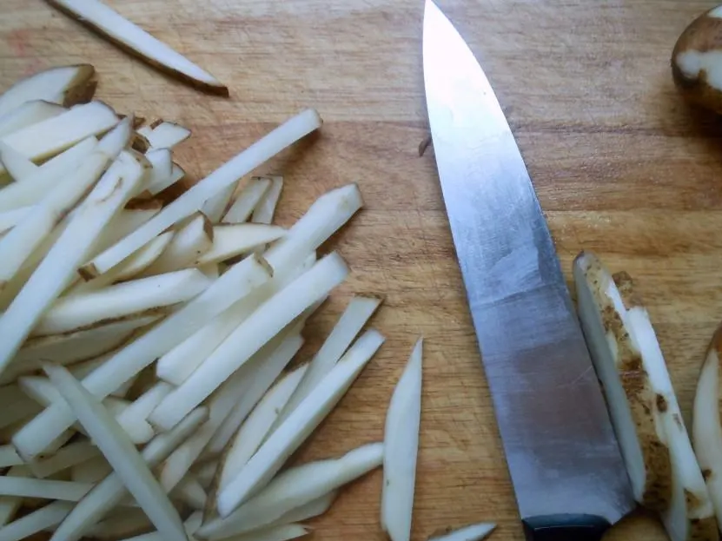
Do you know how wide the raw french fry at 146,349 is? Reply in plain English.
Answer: Edge to edge, the raw french fry at 146,349 spans 1.0 cm.
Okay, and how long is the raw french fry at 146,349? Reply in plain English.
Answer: Physically, the raw french fry at 146,349 is about 11.5 cm in length.
